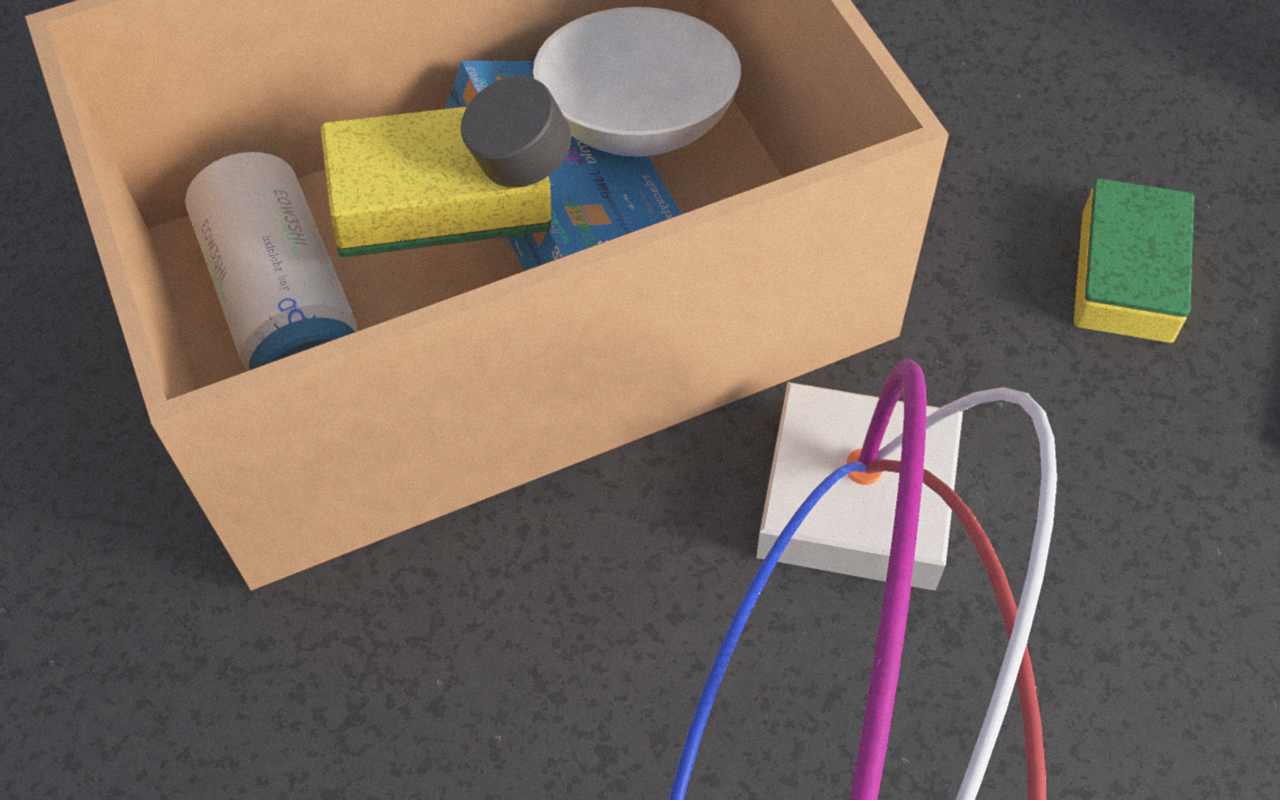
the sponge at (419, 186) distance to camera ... 74.4 centimeters.
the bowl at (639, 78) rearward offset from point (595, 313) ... 19.0 centimeters.
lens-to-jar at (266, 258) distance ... 77.9 centimeters.
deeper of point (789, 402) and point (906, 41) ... Point (906, 41).
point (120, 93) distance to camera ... 78.3 centimeters.
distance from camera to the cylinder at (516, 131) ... 72.0 centimeters.
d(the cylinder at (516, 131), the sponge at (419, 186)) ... 6.1 centimeters.
